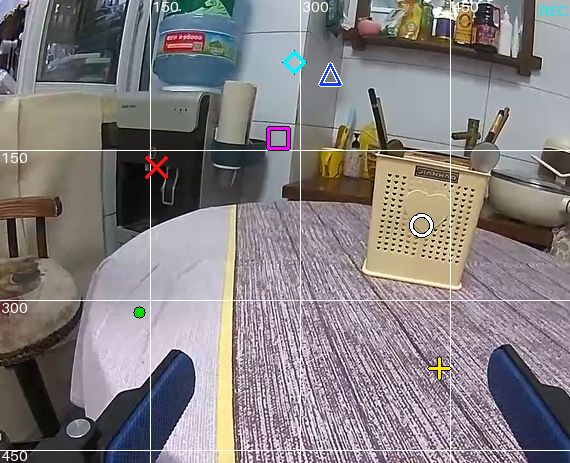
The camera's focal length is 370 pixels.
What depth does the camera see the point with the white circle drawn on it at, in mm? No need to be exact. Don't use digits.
four hundred eighteen millimetres

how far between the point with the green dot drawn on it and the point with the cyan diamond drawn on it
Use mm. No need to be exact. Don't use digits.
nine hundred forty millimetres

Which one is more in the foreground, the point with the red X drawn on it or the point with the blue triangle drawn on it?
the point with the red X drawn on it

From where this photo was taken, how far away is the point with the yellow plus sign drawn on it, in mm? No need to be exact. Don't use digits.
two hundred sixty-nine millimetres

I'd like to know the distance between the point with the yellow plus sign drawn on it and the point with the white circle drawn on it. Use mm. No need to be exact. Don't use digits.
one hundred ninety-six millimetres

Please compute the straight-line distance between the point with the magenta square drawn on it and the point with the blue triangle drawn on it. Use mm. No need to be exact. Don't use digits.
three hundred eighty-six millimetres

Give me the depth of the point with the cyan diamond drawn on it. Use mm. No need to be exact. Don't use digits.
one thousand thirty-seven millimetres

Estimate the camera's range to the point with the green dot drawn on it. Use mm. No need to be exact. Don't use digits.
three hundred twenty-four millimetres

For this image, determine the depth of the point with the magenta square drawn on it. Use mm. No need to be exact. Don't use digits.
one thousand one hundred fourteen millimetres

